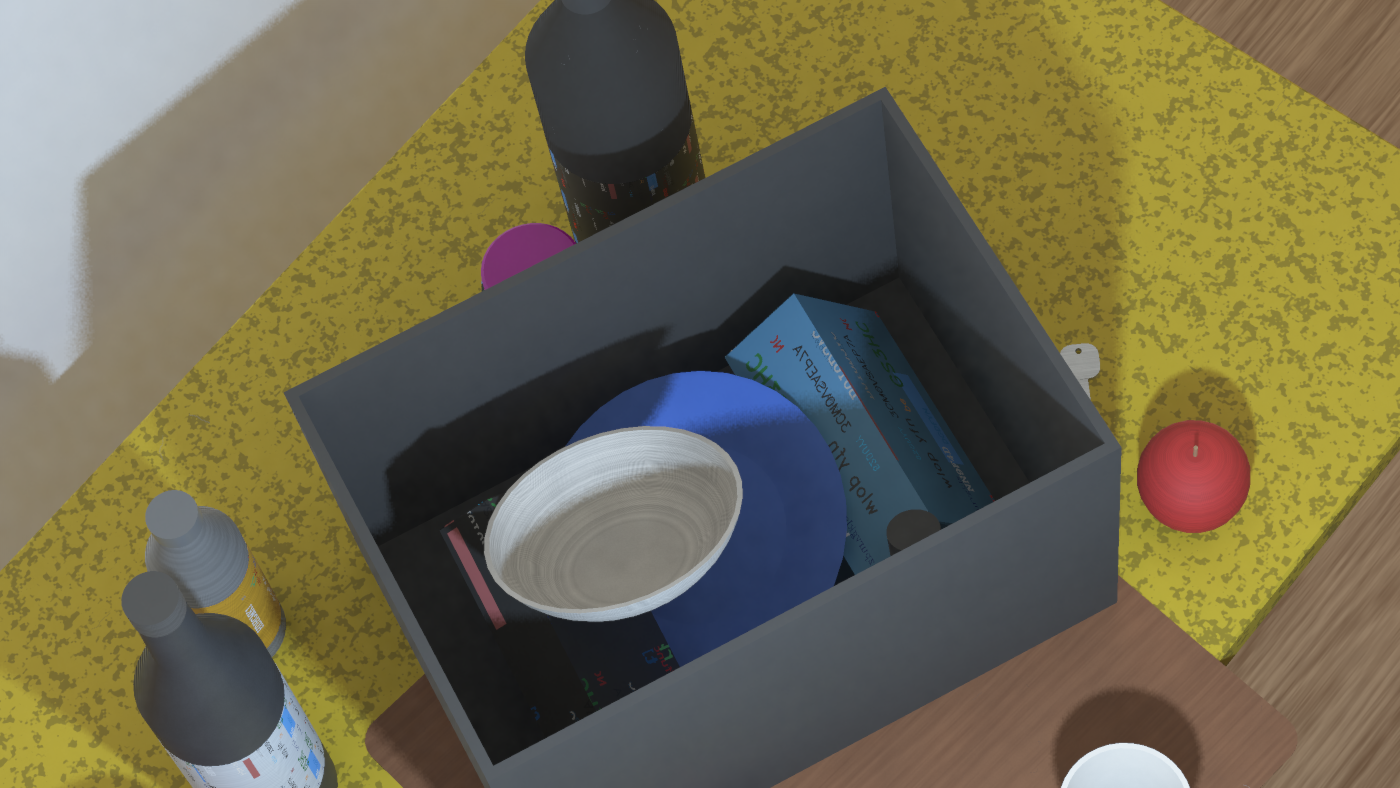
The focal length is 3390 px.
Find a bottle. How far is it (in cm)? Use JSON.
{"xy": [218, 696], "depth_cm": 180.9}
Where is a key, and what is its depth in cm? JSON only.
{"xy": [1082, 363], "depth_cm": 207.4}
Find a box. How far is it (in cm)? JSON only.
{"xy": [863, 417], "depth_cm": 195.5}
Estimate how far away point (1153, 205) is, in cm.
211.9
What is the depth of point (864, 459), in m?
1.95
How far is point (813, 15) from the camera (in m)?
2.20
